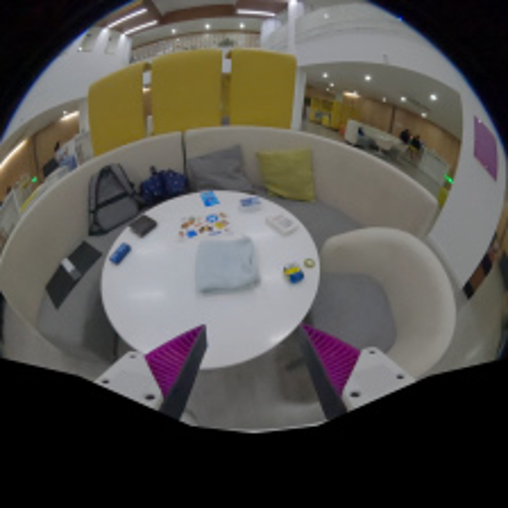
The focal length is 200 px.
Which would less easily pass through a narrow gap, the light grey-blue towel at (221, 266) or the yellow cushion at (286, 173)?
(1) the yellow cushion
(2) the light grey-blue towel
1
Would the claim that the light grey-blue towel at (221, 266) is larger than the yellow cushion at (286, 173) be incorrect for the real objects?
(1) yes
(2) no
1
